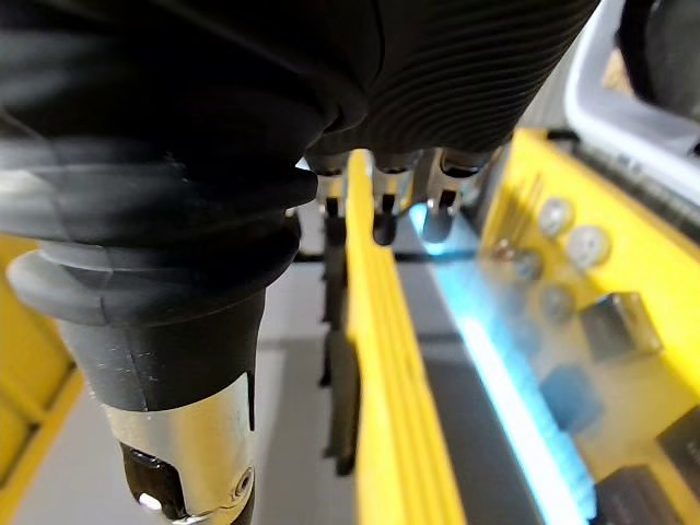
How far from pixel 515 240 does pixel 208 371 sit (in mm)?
952

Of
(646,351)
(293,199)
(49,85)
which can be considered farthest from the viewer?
(646,351)

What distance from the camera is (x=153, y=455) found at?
72 millimetres

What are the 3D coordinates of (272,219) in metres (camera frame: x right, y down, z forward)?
(-0.014, -0.011, 0.068)

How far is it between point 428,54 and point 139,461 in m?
0.101

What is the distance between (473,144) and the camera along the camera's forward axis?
0.099 m

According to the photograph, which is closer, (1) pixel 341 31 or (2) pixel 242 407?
(1) pixel 341 31

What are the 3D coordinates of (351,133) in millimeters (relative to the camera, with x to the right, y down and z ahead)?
(3, -39, 92)

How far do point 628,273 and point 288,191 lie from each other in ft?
2.312

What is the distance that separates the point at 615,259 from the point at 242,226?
28.68 inches

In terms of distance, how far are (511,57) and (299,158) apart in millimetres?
47

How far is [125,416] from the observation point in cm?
6.6

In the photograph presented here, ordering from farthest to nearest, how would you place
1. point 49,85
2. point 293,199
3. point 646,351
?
point 646,351, point 293,199, point 49,85

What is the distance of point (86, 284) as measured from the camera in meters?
0.051

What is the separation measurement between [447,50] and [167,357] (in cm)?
7.7

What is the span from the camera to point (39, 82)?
0.036 meters

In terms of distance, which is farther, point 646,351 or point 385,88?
point 646,351

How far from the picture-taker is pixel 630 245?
22.11 inches

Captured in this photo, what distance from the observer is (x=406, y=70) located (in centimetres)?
6.6

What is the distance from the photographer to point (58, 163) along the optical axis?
0.042 meters

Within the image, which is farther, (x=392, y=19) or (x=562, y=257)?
(x=562, y=257)

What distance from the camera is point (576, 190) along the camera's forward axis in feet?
2.251

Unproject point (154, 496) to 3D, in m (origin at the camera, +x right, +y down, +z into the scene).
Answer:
(-0.042, 0.050, 0.075)
